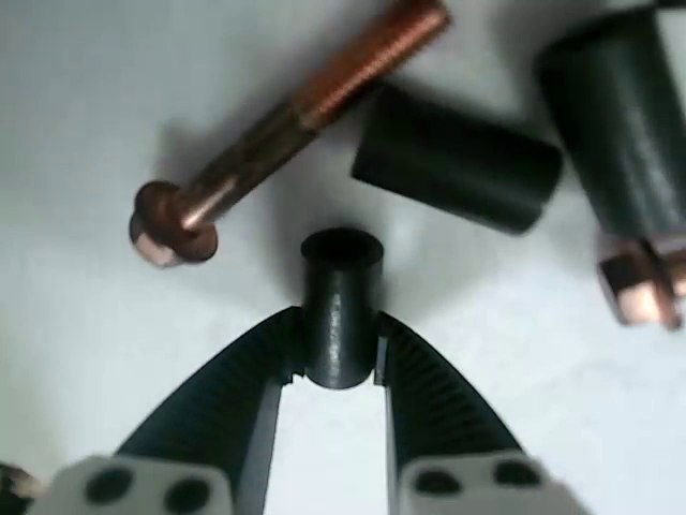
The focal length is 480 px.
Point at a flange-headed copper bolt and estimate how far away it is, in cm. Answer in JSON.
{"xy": [288, 117], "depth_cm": 8.9}
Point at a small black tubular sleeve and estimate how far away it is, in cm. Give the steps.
Location: (341, 289)
Edges: (302, 308), (377, 308)
Apparent size = 377 - 302 = 75 px
Physical size ≈ 1.7 cm
Distance from the camera = focal length · physical size / apparent size = 480 · 1.7 / 75 = 10.9 cm
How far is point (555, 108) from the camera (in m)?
0.078
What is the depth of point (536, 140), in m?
0.083
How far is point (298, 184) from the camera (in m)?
0.105
